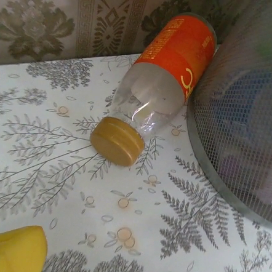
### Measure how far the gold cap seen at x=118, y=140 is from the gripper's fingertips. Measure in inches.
3.6 inches

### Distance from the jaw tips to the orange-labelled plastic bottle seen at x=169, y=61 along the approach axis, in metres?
0.137 metres

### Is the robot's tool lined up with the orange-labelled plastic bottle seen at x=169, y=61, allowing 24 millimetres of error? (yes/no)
No

